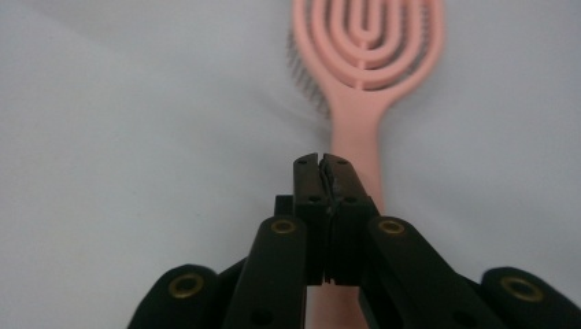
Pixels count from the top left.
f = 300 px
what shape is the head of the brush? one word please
oval

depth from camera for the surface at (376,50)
0.132 m

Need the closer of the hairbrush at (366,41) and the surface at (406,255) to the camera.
the surface at (406,255)

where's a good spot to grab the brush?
around the middle of the handle

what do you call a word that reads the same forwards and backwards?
a word like that is called a palindrome.

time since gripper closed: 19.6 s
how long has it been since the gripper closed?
it's been 19.6 seconds since the gripper closed.

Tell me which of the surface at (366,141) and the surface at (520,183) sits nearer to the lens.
the surface at (366,141)

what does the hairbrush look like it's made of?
it looks like it's made of plastic.

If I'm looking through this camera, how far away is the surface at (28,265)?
0.124 m

